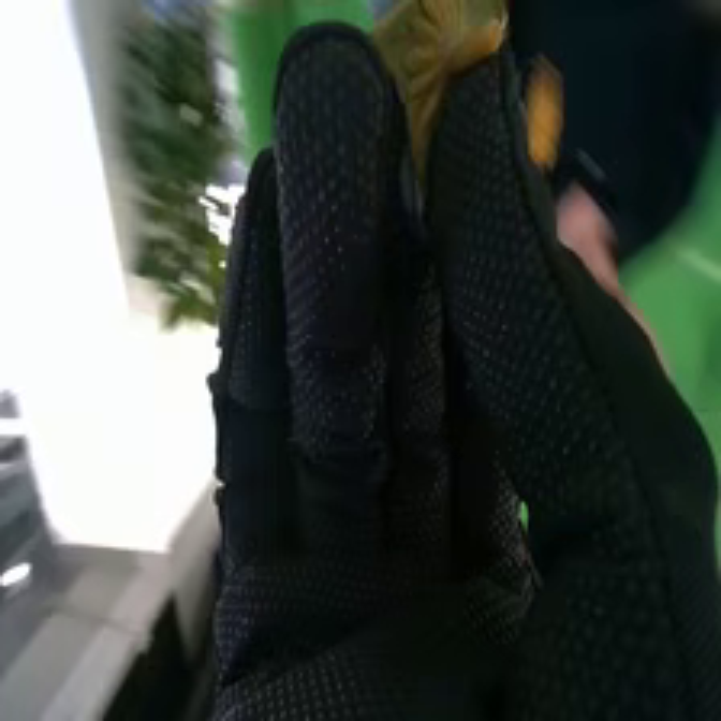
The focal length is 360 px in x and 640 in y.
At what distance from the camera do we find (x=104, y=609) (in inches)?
110.11

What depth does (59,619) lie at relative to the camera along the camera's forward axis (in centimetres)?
271.9

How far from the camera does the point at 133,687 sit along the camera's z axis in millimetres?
2632

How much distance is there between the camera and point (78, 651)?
2606mm

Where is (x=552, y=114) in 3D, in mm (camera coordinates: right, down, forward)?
(312, -228, 599)

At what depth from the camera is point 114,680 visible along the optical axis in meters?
2.518

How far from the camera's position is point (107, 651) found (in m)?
2.620

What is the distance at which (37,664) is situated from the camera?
8.277 feet

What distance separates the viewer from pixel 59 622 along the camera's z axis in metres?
2.700

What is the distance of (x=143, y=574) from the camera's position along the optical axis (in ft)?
9.807
